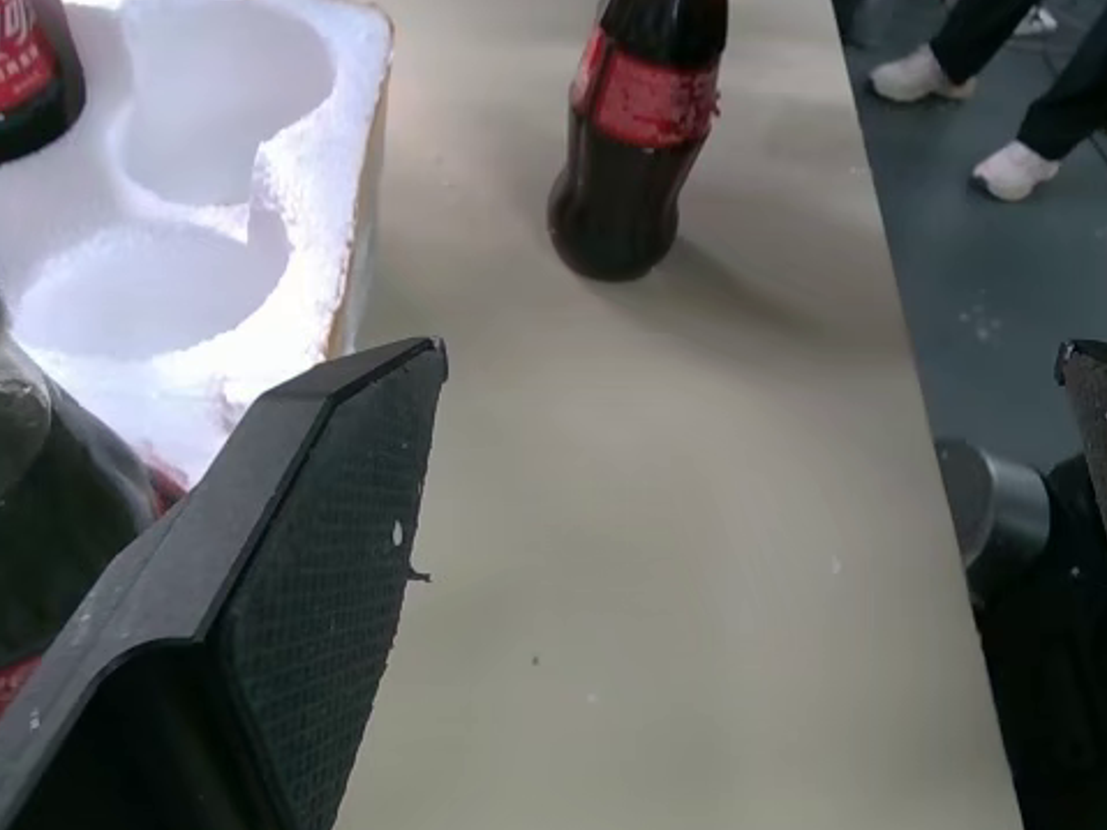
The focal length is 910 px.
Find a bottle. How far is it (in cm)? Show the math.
Pixel: (641, 98)
Edge pixels: (594, 32), (717, 73)
Apparent span = sqrt((717 - 594)**2 + (73 - 32)**2) = 130 px
Real span ~ 4.5 cm
Distance from the camera = focal length * real span / apparent span = 910 * 4.5 / 130 = 31.5 cm
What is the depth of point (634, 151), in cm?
32.5
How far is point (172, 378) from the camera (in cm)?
19.4
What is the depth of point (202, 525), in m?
0.06
